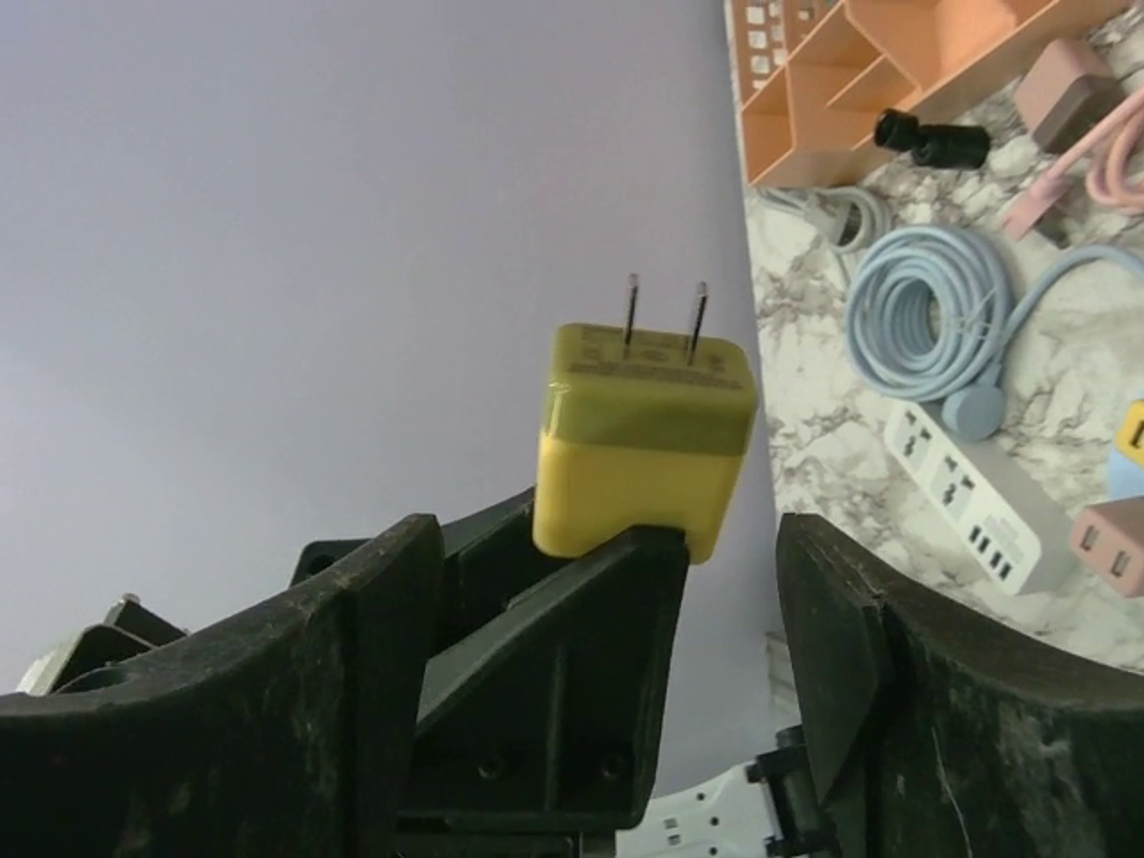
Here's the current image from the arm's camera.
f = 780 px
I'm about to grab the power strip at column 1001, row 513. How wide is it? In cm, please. 5.5
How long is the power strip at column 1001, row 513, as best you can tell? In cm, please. 14.2
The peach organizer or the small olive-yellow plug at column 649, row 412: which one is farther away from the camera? peach organizer
